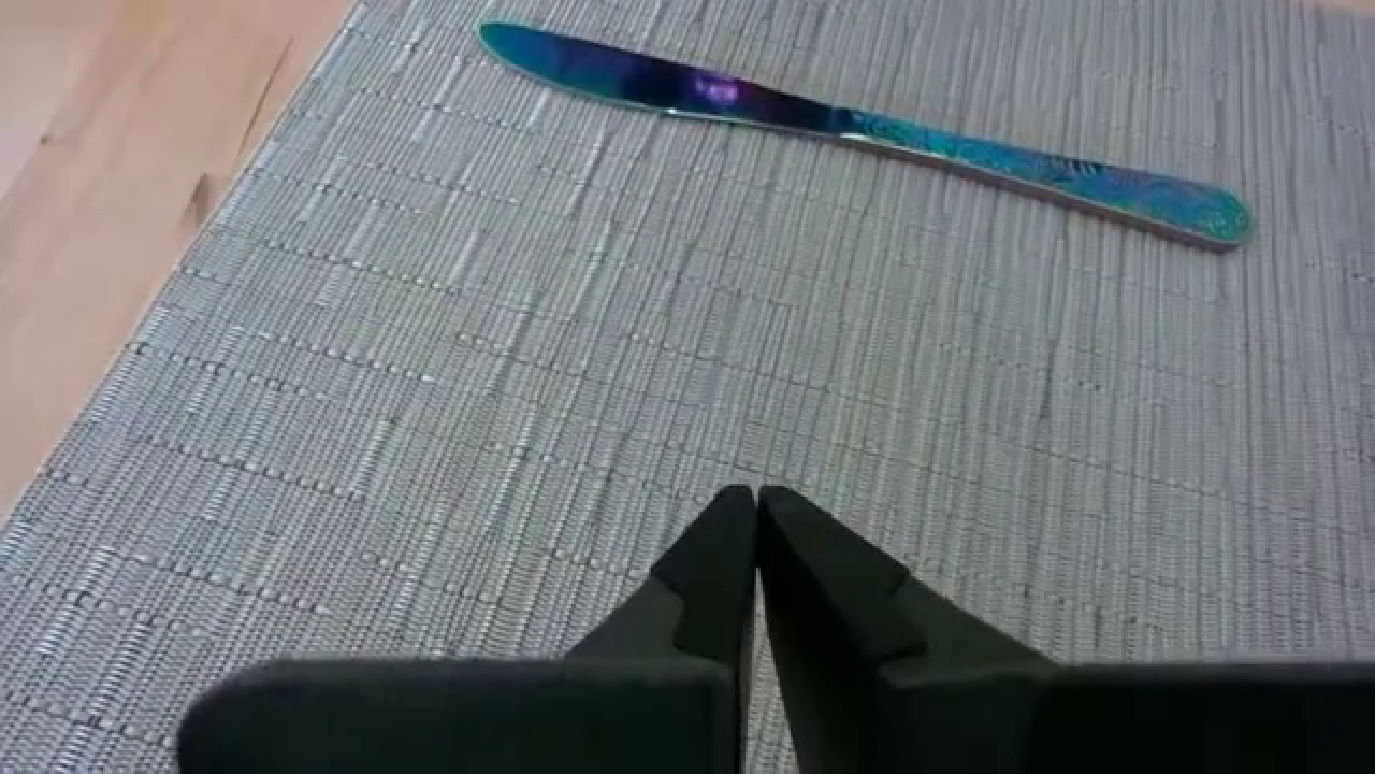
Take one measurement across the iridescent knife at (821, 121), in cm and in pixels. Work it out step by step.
True size ≈ 24.1 cm
Endpoints: (481, 38), (1249, 227)
Apparent size = √((1249 − 481)² + (227 − 38)²) = 791 px
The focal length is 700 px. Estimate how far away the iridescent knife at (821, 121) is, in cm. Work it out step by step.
Distance from the camera = focal length × true size / apparent size = 700 × 24.1 / 791 = 21.3 cm
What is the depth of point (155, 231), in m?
0.186
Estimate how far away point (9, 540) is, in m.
0.153
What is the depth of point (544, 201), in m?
0.196
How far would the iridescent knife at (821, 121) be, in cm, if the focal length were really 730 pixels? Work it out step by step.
Distance from the camera = focal length × true size / apparent size = 730 × 24.1 / 791 = 22.2 cm
